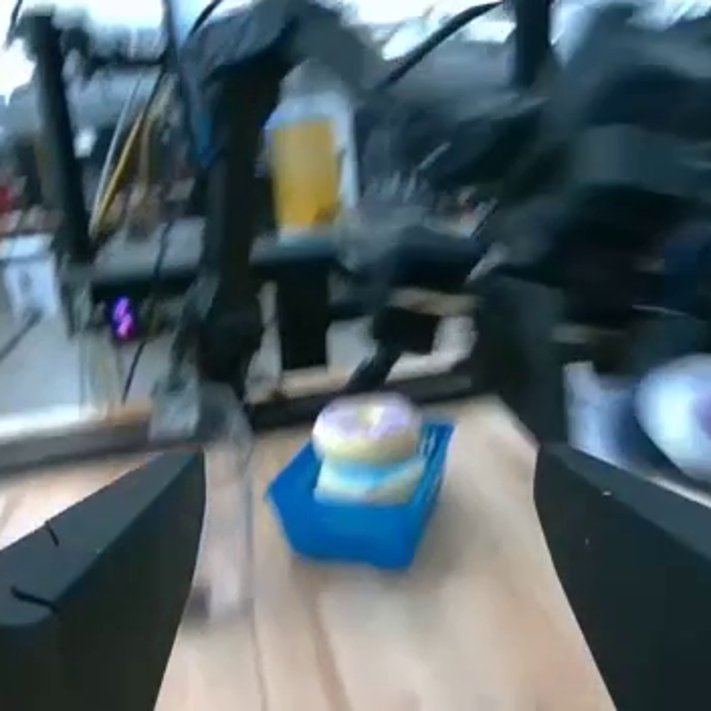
how far forward along the approach axis is the blue basket at (x=338, y=532) relative to the finger tips
I need it in metres. Answer: Approximately 0.298 m.
How far away along the pointing direction is the frosted donut at (x=370, y=425) from the gripper fingertips in metres? Answer: Approximately 0.345 m.
